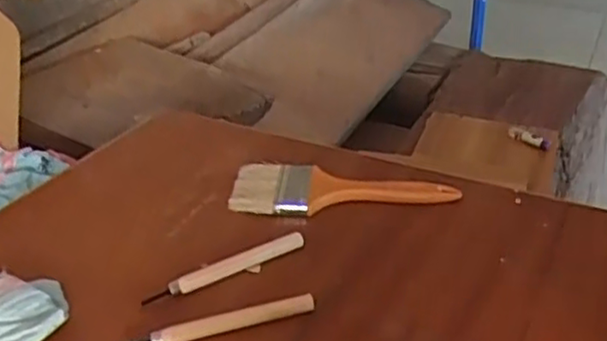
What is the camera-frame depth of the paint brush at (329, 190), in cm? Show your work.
Edge pixels: (232, 187), (462, 196)
Actual size across the view ≈ 19.5 cm
Apparent size = sqrt((462 - 232)^2 + (196 - 187)^2) = 230 px
Focal length ≈ 690 px
Depth = focal length * actual size / apparent size = 690 * 19.5 / 230 = 58.5 cm
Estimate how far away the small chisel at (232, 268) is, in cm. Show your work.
Edge pixels: (141, 302), (304, 237)
Actual size across the view ≈ 12.6 cm
Apparent size = sqrt((304 - 141)^2 + (302 - 237)^2) = 175 px
Depth = focal length * actual size / apparent size = 690 * 12.6 / 175 = 49.7 cm
